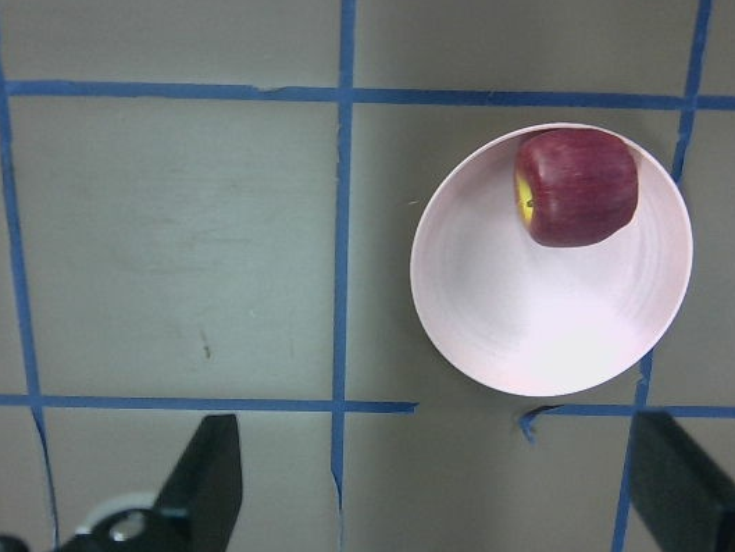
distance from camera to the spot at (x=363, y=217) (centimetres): 47
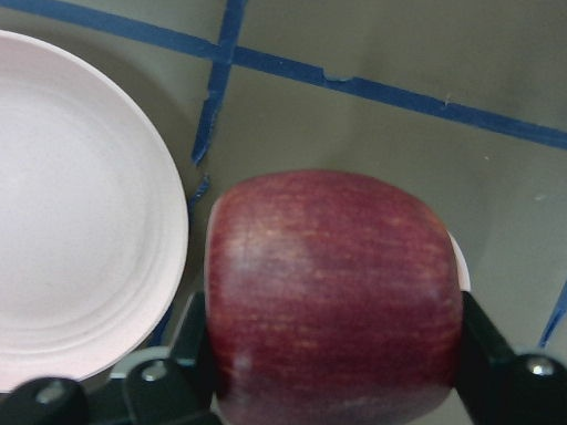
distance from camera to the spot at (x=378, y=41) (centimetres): 28
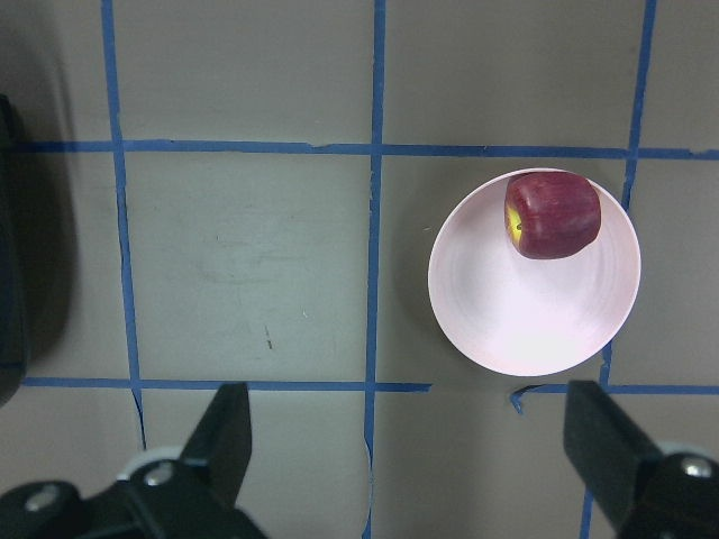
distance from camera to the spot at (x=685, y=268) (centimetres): 51
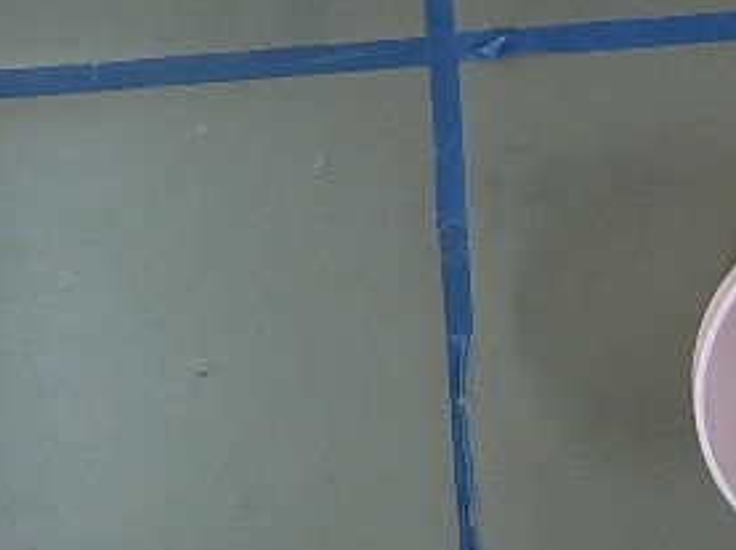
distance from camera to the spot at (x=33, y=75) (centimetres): 42
